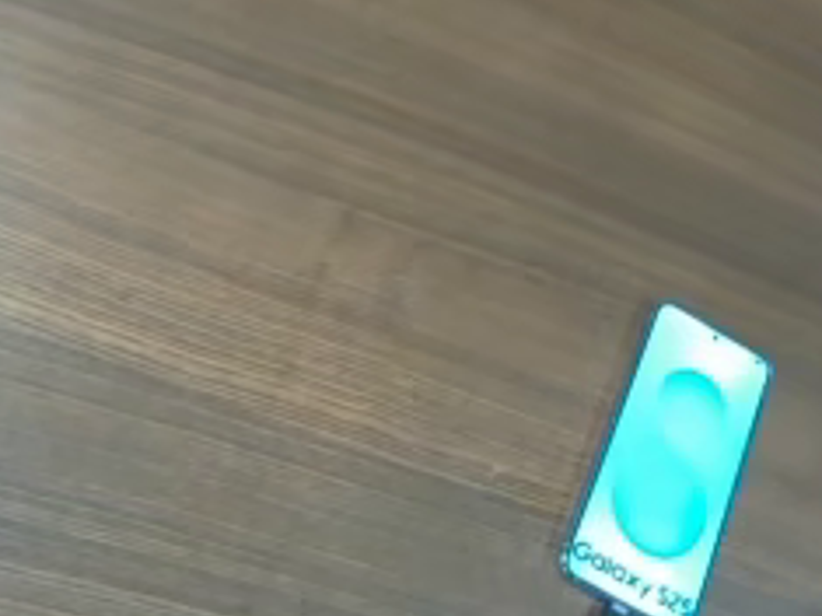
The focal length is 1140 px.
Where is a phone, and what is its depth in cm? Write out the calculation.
Position in the image: (673, 460)
Edges: (622, 606), (714, 330)
Size in pixels = √((714 − 622)² + (606 − 330)²) = 291 px
Actual size ≈ 14.3 cm
Depth = focal length × actual size ÷ size in pixels = 1140 × 14.3 ÷ 291 = 56.0 cm
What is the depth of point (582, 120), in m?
0.592
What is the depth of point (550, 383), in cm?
53.6
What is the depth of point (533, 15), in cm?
60.4
